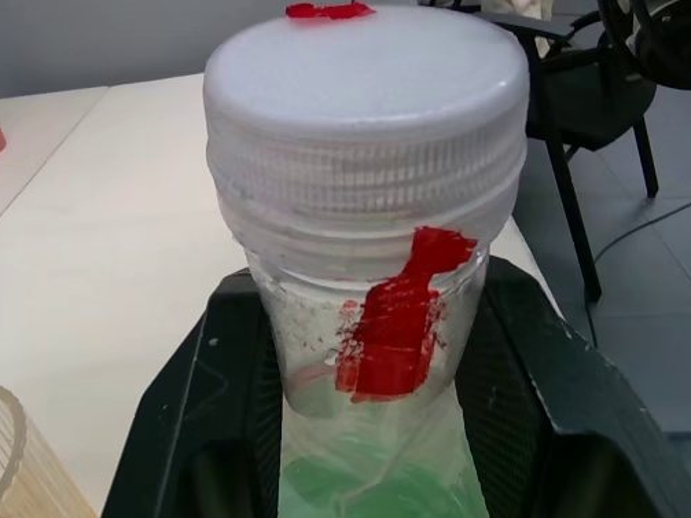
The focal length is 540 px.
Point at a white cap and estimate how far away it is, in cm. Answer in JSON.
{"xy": [360, 131], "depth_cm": 5.2}
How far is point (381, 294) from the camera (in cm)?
6.1
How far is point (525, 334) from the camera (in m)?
0.064
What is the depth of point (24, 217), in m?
0.427
